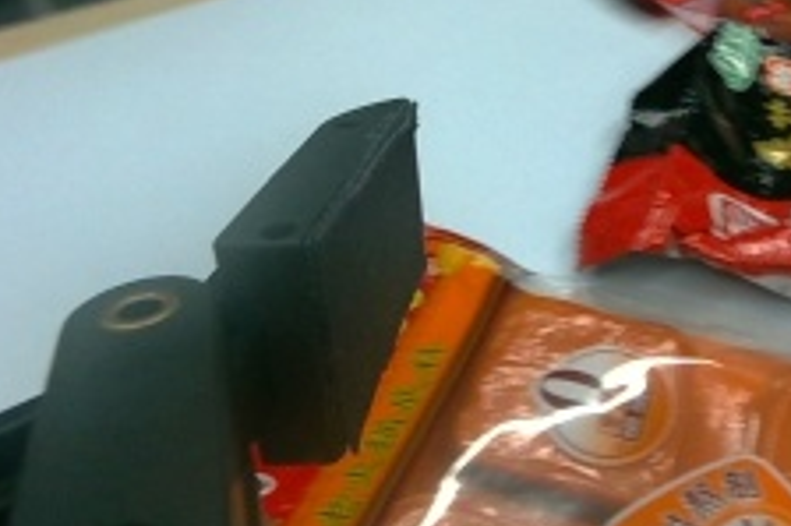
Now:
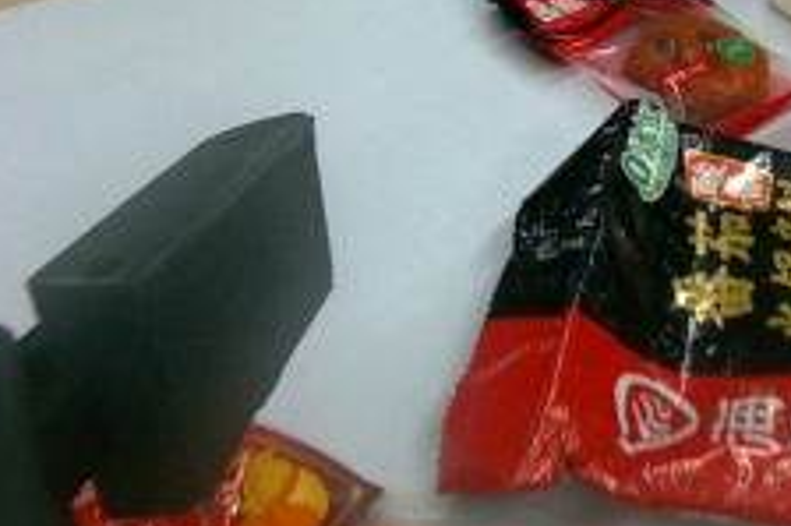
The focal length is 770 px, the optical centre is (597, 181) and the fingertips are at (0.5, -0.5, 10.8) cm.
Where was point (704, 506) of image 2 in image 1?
[781, 266]
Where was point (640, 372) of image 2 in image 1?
[730, 195]
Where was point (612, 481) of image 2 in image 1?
[710, 250]
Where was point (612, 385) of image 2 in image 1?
[708, 195]
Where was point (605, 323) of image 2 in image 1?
[703, 158]
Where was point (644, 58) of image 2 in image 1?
[731, 2]
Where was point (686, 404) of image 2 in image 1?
[765, 215]
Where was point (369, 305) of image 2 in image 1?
[517, 166]
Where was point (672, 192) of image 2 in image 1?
[756, 86]
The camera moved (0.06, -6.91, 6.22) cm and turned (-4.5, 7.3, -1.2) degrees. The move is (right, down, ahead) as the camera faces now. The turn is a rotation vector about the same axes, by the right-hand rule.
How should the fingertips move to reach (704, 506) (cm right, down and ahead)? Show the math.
Match in image 1: (781, 266)
Lens distortion: small
With the camera's turn undone = (781, 266) rotated by (4.5, -7.3, 1.2) degrees = (678, 207)
Shift in y = 207 − 506 = -299 px
Pixels from centre = 207 − 181 = 26 px
Depth = (focal length × move down − pixels from centre × move ahead) / shift = (770 × (-6.91) − 26 × 6.22) / (-299) = (-5320.7 − 161.72) / (-299) = -5482.42 / (-299) = 18.3 cm
Right of the camera = (x − centre x) × depth / focal length = (704 − 597) × 18.3 / 770 = 2.5 cm
Down from the camera = (y − centre y) × depth / focal length = (506 − 181) × 18.3 / 770 = 7.7 cm
Offset = (right, down, depth) − fingertips = (2.5, 7.7, 18.3) − (0.5, -0.5, 10.8) = (2.0, 8.2, 7.5) cm
Is that point where the fingertips would close? no
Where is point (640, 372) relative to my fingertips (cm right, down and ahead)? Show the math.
Match in image 1: (730, 195)
Lens distortion: small
With the camera's turn undone = (730, 195) rotated by (4.5, -7.3, 1.2) degrees = (631, 136)
Shift in y = 136 − 372 = -236 px
Pixels from centre = 136 − 181 = -45 px
Depth = (focal length × move down − pixels from centre × move ahead) / shift = (770 × (-6.91) − (-45) × 6.22) / (-236) = (-5320.7 − (-279.9)) / (-236) = -5040.8 / (-236) = 21.4 cm
Right of the camera = (x − centre x) × depth / focal length = (640 − 597) × 21.4 / 770 = 1.2 cm
Down from the camera = (y − centre y) × depth / focal length = (372 − 181) × 21.4 / 770 = 5.3 cm
Offset = (right, down, depth) − fingertips = (1.2, 5.3, 21.4) − (0.5, -0.5, 10.8) = (0.7, 5.8, 10.6) cm
Is that point where the fingertips would close? no
